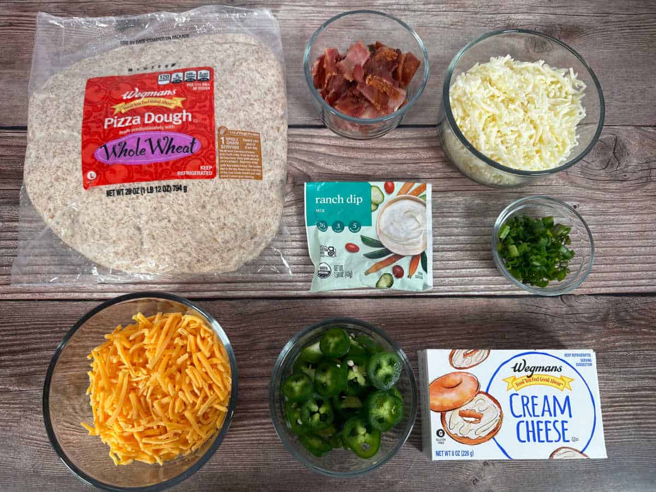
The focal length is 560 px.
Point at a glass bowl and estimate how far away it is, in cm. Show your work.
Position in the image: (524, 53)
Edges: (456, 165), (571, 48)
Apparent span = sqrt((571 - 456)^2 + (165 - 48)^2) = 164 px
Real span ≈ 12.7 cm
Depth = focal length * real span / apparent span = 560 * 12.7 / 164 = 43.4 cm
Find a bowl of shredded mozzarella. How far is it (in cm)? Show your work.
Position in the image: (518, 108)
Edges: (439, 133), (598, 83)
Apparent span = sqrt((598 - 439)^2 + (133 - 83)^2) = 167 px
Real span ≈ 12.4 cm
Depth = focal length * real span / apparent span = 560 * 12.4 / 167 = 41.6 cm
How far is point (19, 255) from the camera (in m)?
0.419
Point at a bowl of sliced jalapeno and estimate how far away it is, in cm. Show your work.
Position in the image: (342, 397)
Edges: (334, 318), (350, 475)
Apparent span = sqrt((350 - 334)^2 + (475 - 318)^2) = 158 px
Real span ≈ 10.4 cm
Depth = focal length * real span / apparent span = 560 * 10.4 / 158 = 36.9 cm
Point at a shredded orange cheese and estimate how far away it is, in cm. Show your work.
Position in the image: (157, 387)
Edges: (111, 458), (202, 319)
Apparent span = sqrt((202 - 111)^2 + (458 - 319)^2) = 166 px
Real span ≈ 10.7 cm
Depth = focal length * real span / apparent span = 560 * 10.7 / 166 = 36.1 cm
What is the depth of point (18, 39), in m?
0.453
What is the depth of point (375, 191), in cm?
43.5
